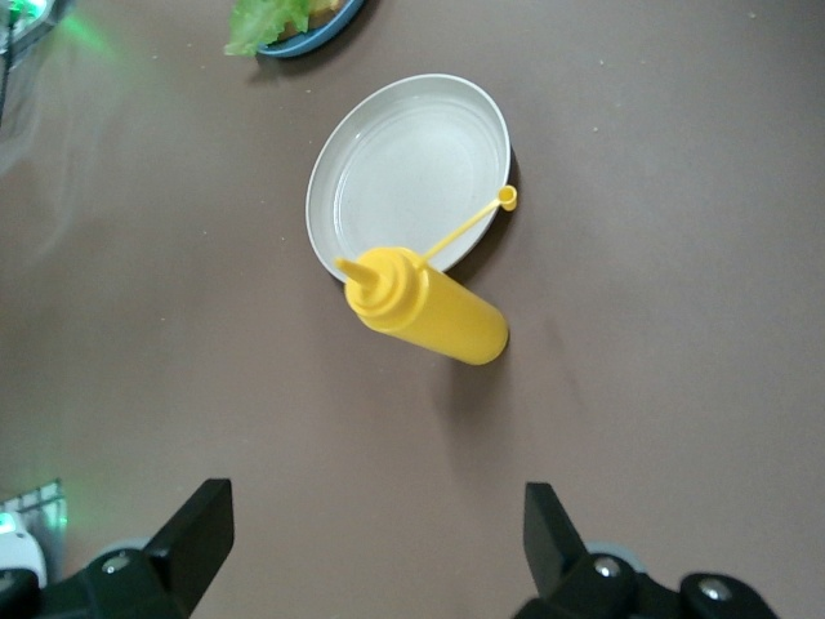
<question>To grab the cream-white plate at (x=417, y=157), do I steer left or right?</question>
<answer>right</answer>
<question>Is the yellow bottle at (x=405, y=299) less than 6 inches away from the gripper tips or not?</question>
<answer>yes</answer>
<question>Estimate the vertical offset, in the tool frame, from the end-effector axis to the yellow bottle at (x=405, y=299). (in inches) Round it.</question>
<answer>up 2 inches</answer>
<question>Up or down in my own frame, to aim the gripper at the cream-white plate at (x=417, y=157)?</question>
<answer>up</answer>
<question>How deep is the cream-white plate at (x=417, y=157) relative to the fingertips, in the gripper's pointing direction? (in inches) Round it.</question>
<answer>12 inches</answer>
